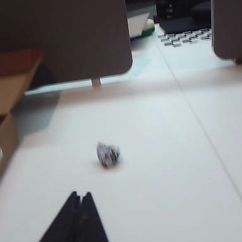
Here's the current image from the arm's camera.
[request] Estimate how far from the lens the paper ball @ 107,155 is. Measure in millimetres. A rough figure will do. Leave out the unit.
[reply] 428
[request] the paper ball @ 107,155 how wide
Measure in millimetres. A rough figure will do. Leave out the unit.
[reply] 36
